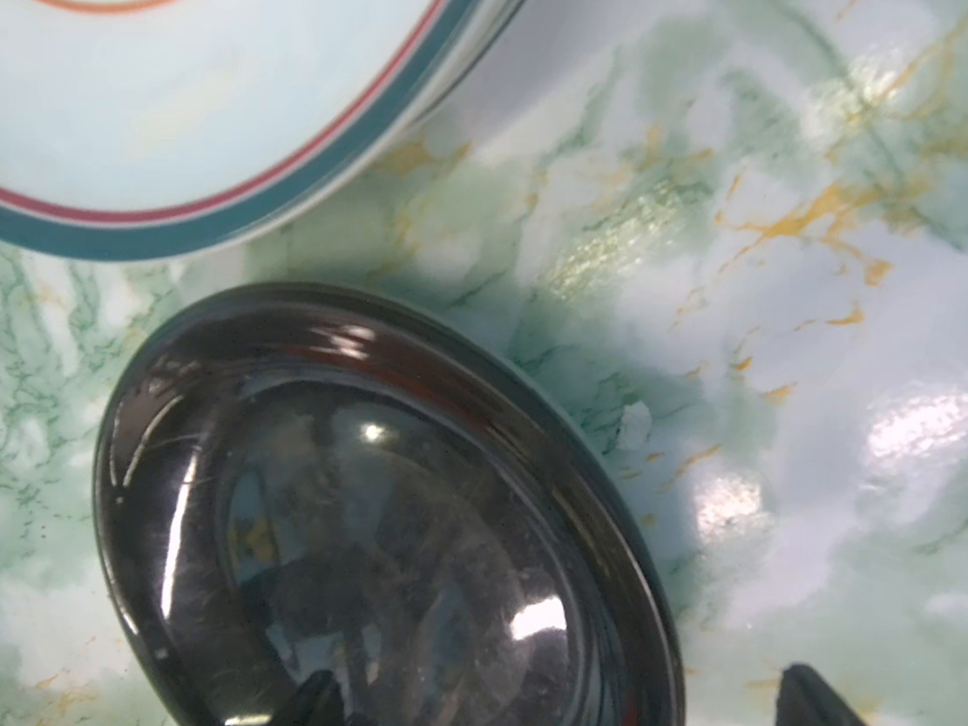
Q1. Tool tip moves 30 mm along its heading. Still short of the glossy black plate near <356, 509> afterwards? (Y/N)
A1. Y

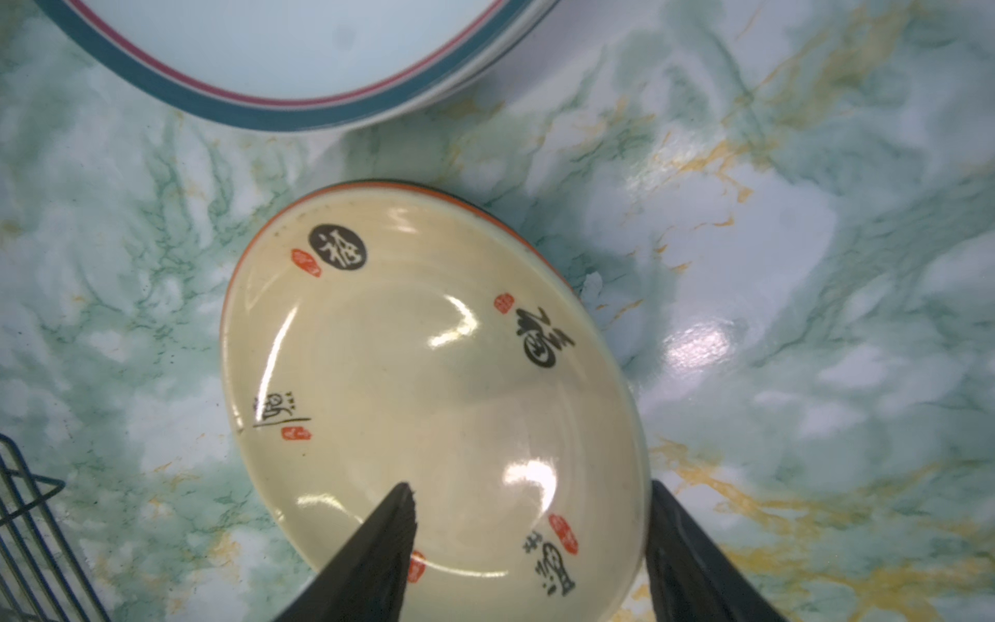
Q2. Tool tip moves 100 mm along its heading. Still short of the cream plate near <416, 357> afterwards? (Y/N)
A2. N

